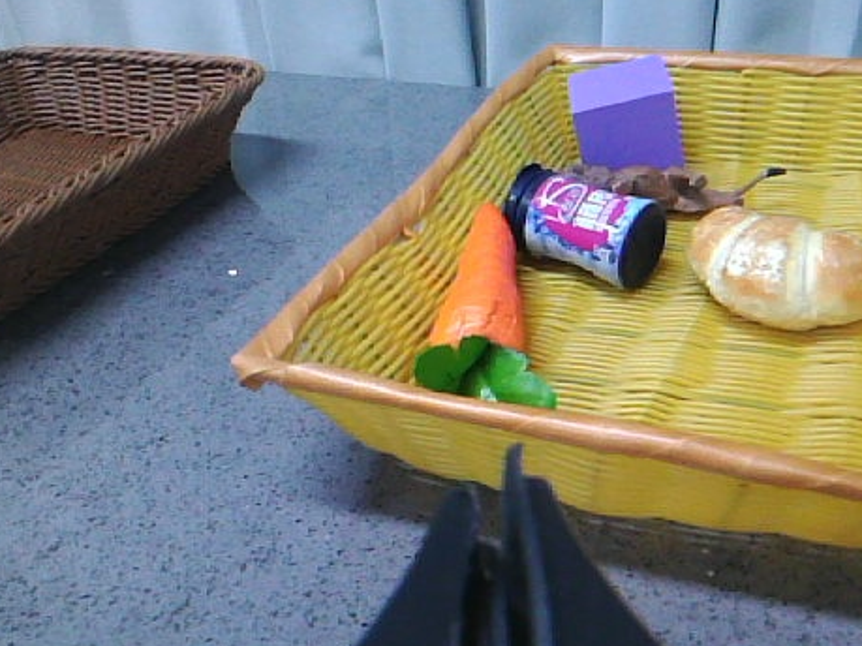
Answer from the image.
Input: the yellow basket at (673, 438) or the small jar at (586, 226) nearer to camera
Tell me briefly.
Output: the yellow basket
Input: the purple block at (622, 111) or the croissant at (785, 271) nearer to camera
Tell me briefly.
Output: the croissant
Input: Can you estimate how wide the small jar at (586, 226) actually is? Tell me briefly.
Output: Maybe 0.042 m.
